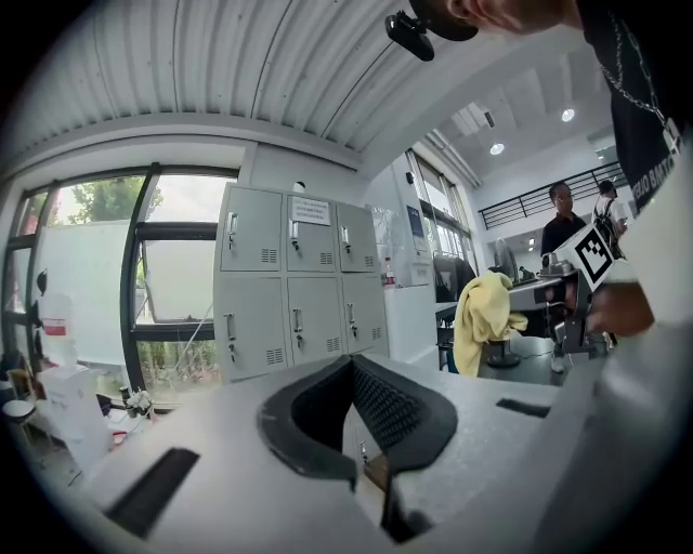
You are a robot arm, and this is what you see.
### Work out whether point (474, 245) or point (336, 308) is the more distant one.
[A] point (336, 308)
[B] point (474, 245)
B

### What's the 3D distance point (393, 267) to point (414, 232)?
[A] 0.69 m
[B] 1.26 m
B

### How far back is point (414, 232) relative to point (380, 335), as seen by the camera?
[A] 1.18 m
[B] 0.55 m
A

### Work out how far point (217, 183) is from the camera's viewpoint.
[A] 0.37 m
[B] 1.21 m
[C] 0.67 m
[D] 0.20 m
B

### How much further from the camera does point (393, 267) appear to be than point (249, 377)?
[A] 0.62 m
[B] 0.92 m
A

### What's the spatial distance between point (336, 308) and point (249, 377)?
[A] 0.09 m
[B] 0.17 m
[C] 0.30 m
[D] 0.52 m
D

